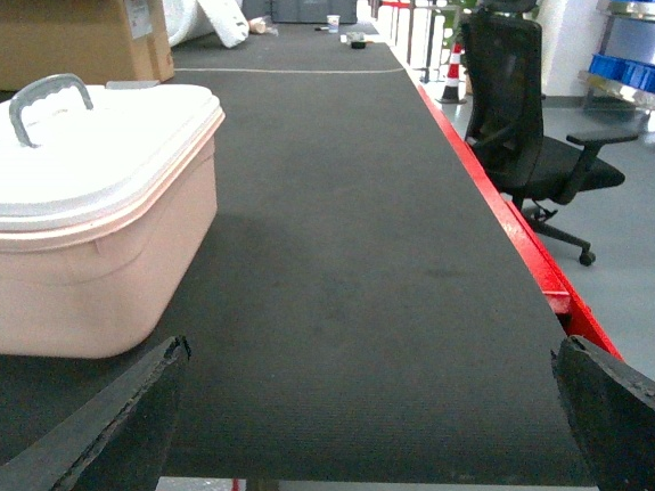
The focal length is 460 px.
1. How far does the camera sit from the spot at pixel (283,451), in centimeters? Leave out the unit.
33.8
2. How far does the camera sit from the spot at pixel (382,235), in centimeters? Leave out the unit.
57.7
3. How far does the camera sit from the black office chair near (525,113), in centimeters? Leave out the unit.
154.0
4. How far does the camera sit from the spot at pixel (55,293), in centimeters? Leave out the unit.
32.4
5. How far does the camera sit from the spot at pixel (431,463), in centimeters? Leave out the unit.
33.3
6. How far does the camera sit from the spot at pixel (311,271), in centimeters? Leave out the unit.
50.7
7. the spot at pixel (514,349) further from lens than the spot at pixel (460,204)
no
